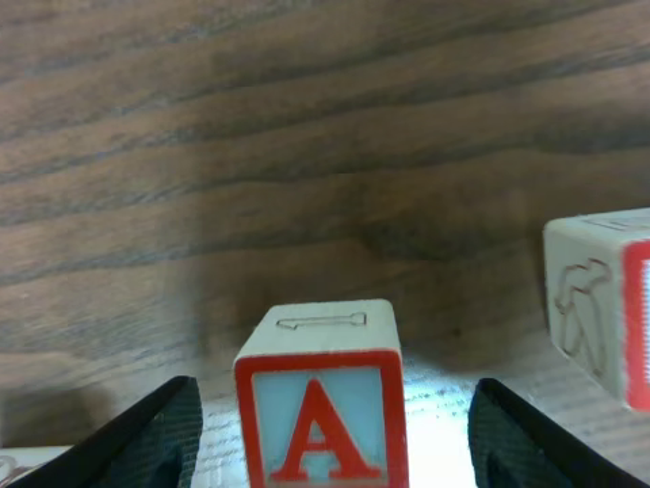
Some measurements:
[INFO] depth at the point at 282,302: 4.2 in
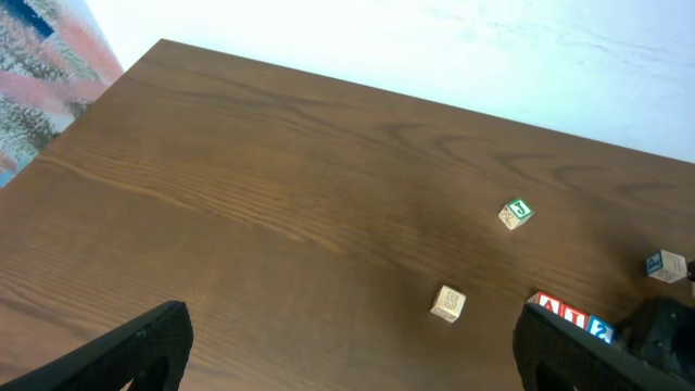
[INFO] depth at the point at 134,231: 19.3 in
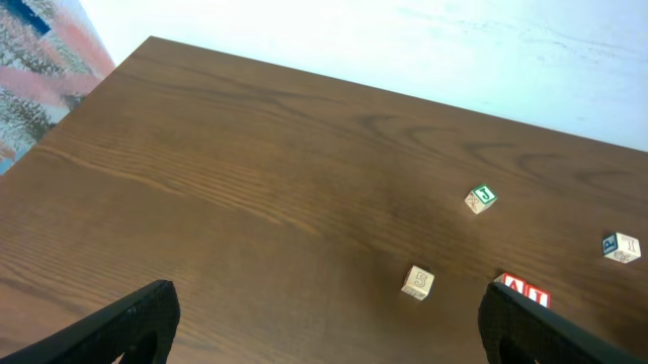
[INFO] depth at the point at 37,35: 28.4 in
